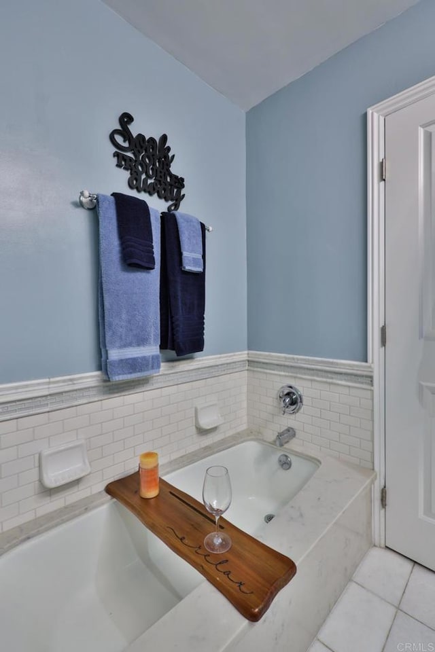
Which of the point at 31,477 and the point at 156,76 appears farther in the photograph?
the point at 156,76

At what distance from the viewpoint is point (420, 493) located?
4.39 feet

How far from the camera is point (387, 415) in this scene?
143 cm

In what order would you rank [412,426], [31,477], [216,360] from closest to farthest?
1. [31,477]
2. [412,426]
3. [216,360]

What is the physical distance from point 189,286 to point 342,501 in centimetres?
116

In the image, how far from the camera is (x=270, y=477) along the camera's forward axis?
5.82 ft

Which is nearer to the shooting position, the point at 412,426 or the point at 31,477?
the point at 31,477

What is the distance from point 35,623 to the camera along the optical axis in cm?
98

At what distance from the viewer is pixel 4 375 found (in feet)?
3.59

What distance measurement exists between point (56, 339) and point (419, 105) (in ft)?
5.86

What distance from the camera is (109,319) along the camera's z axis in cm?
126

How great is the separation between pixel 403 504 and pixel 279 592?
86 centimetres

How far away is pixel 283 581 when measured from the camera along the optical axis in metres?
0.85

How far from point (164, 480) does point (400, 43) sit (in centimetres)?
222

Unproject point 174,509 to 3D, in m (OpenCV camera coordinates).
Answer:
(-0.16, 0.70, 1.17)

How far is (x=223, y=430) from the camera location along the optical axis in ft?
6.20

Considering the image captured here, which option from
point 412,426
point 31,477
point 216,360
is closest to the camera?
point 31,477

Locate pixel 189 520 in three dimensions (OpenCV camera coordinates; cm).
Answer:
(-10, 70, 110)

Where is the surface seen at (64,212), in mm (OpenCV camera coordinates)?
(-610, -453, 1221)

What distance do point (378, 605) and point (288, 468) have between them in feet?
2.12

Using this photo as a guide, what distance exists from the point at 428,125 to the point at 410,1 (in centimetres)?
52

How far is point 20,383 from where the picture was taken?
1120 mm

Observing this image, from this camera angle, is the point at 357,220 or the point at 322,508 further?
the point at 357,220
